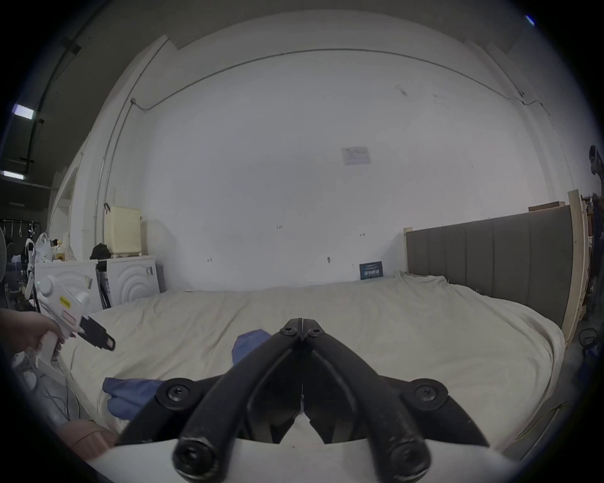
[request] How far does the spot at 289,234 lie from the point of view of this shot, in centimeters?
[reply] 133
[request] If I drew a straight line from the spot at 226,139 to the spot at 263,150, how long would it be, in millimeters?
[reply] 428
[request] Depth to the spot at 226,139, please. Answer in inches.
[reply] 55
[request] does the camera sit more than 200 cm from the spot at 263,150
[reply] Nope.
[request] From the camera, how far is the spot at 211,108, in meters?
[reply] 1.44
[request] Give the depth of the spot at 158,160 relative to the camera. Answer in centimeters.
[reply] 149
